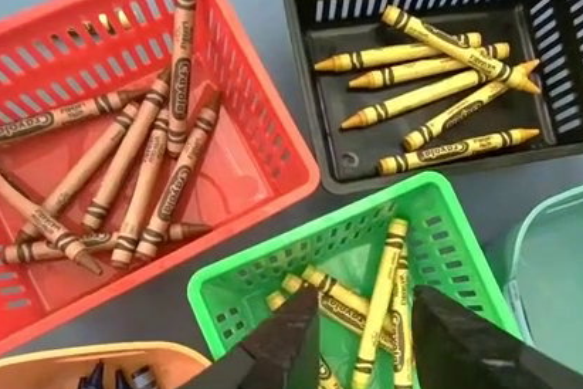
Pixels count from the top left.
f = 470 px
Question: How far must the jaws travel forward to reach the level of the yellow crayon seen at [426, 33]?
Answer: Around 0.165 m

Question: Left or right: which way must the jaws travel to line up with the yellow crayon seen at [426, 33]?
Answer: Right

